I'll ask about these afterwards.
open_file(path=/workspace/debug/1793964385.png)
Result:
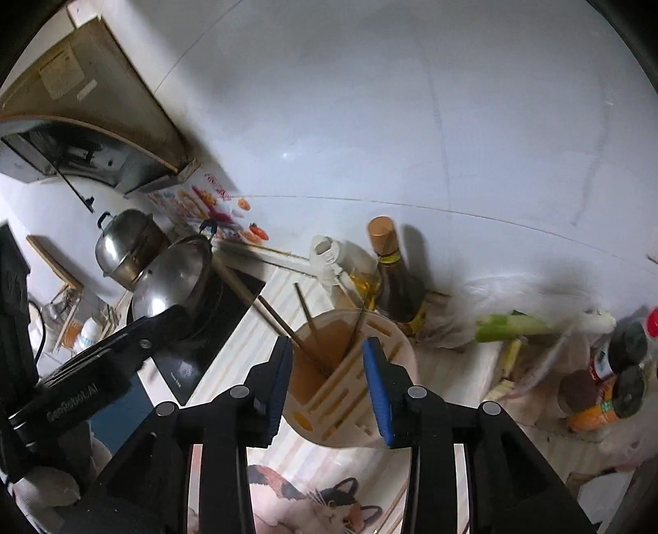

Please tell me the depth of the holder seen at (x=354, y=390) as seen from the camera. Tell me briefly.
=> I'd say 20.8 cm.
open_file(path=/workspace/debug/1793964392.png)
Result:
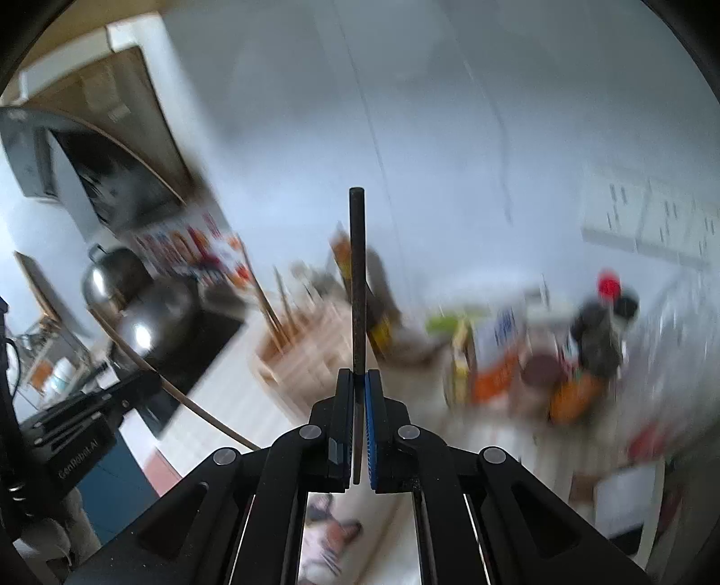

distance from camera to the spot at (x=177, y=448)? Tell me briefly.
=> Maybe 42.5 cm.
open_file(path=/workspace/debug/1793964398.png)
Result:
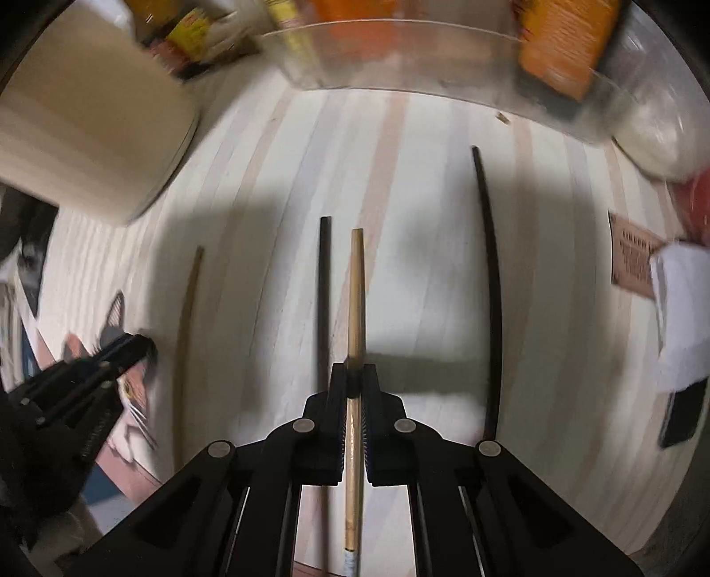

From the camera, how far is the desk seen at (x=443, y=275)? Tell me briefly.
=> Somewhere near 12.4 cm.
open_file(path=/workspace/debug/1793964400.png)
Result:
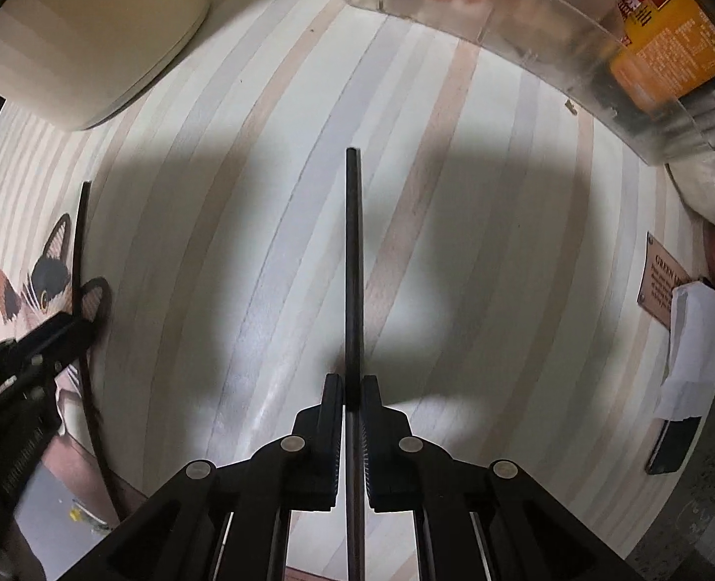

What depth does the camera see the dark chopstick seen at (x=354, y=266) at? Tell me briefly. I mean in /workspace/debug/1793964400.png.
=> The dark chopstick seen at (x=354, y=266) sits about 10.6 cm away.
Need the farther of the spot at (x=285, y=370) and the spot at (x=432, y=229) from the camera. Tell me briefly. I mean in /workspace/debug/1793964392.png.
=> Looks like the spot at (x=432, y=229).
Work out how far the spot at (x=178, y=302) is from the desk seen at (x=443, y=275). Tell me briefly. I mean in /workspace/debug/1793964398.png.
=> Around 16.0 cm, point to point.
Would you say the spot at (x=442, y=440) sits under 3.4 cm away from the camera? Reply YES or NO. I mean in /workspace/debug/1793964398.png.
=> NO.
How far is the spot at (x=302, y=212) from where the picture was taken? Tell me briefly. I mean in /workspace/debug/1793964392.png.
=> Estimated at 42.6 cm.
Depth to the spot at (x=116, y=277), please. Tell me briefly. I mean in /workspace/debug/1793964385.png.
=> It's 65.6 cm away.
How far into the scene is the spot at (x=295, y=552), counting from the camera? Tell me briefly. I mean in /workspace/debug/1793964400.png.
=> Approximately 10.8 cm.
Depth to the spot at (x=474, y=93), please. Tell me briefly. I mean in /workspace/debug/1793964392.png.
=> 20.2 cm or so.
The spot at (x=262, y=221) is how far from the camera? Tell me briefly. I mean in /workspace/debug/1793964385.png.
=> Close to 50.7 cm.
